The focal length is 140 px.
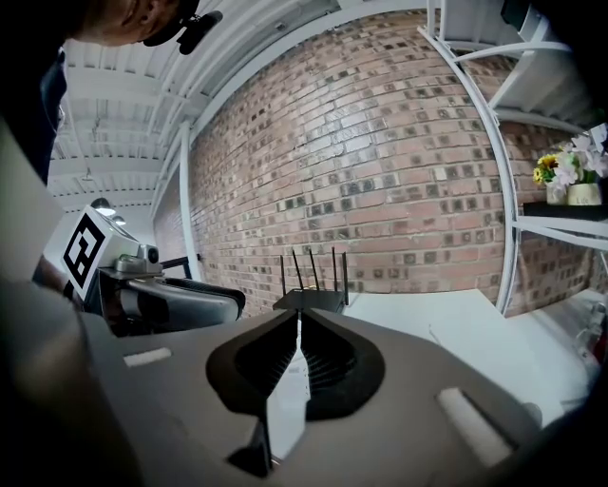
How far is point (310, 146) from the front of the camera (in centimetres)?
60.2

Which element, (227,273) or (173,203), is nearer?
(227,273)

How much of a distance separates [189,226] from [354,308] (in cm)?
151.7

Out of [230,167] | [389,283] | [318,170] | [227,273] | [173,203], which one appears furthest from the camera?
[173,203]

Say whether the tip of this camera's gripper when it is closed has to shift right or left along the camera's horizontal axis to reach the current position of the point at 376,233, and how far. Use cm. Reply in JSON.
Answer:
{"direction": "right", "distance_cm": 29.3}

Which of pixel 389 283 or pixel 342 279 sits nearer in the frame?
pixel 389 283

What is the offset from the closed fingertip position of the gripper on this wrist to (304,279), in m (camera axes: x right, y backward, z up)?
(0.013, -0.620, -0.157)

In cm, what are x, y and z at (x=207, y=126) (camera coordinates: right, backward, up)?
(-97.6, -107.3, 113.9)

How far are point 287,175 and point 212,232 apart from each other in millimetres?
925

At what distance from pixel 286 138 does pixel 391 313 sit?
35.39 inches

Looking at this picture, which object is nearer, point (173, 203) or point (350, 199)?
point (350, 199)

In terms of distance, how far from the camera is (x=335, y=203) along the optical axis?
590 mm

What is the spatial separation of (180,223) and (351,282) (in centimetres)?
237.4

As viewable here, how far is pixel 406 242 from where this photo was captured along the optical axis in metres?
0.468

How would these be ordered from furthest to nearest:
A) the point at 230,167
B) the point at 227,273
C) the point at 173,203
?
1. the point at 173,203
2. the point at 227,273
3. the point at 230,167

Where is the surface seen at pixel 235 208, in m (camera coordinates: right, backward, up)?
(-0.481, -0.943, 0.212)

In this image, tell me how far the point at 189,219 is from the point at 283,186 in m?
1.112

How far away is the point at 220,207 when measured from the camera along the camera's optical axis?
104.3cm

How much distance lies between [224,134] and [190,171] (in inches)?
33.22

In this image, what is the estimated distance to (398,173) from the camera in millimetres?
445

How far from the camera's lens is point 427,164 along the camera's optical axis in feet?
1.254

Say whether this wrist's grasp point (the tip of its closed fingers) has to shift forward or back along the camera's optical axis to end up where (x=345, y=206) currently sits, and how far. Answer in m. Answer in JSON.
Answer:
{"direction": "forward", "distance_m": 0.465}

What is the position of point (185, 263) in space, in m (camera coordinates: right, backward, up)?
(-1.241, -1.251, -0.266)

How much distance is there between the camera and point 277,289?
2.740ft

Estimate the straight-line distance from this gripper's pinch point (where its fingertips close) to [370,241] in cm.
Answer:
51.4

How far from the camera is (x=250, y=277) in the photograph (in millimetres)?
956

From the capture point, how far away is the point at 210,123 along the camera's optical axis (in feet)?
3.409
